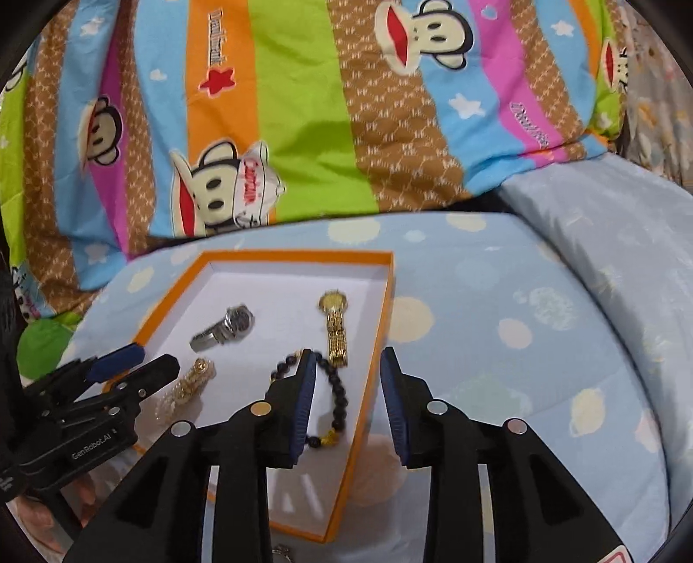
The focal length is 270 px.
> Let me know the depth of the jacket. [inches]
Not visible
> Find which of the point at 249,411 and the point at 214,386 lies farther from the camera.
The point at 214,386
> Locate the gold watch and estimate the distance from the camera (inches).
335,326, 7.8in
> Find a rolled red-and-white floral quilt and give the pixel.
Rolled red-and-white floral quilt not found
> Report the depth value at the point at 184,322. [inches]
~9.1in
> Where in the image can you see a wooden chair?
Wooden chair not found
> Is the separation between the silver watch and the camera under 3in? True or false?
False
